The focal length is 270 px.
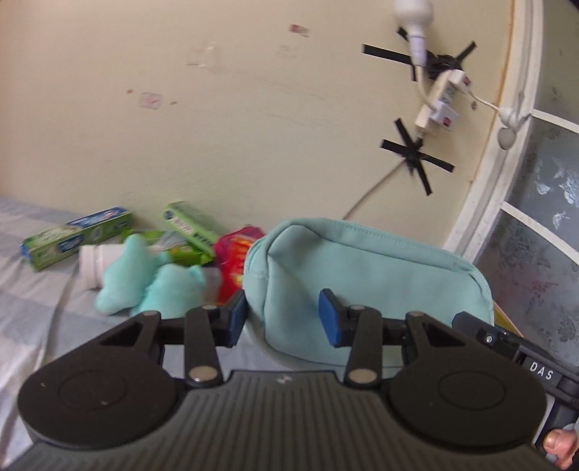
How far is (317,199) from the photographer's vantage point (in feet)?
1.619

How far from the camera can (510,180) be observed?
0.500 m

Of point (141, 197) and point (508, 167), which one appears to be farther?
point (508, 167)

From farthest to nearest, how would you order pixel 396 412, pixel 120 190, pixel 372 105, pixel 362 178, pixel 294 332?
pixel 362 178, pixel 372 105, pixel 120 190, pixel 294 332, pixel 396 412

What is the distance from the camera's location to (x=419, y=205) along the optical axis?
56.6cm

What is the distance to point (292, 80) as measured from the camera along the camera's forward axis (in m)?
0.381

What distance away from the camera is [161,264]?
0.866ft

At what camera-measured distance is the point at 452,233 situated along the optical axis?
0.633 meters

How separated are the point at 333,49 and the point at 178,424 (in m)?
0.484

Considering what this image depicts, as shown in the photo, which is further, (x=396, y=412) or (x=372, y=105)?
(x=372, y=105)

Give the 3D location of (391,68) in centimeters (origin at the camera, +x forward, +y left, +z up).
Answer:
(40.1, -20.2, 30.4)

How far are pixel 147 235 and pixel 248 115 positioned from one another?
0.786ft

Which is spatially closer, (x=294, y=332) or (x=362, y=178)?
(x=294, y=332)

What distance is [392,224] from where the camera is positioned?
569mm

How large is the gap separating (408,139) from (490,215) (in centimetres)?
34.0

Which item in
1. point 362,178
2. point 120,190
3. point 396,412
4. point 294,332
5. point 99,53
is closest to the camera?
point 396,412

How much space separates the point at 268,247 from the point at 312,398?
0.331 feet

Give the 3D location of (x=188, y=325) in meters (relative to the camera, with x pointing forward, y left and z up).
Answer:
(0.086, 0.033, -0.032)

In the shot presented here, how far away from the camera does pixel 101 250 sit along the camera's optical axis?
0.254 meters

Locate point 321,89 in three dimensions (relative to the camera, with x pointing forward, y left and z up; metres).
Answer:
(0.398, -0.065, 0.237)

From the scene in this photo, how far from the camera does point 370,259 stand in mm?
164

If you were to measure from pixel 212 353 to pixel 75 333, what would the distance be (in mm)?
232

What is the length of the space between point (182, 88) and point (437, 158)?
529 millimetres
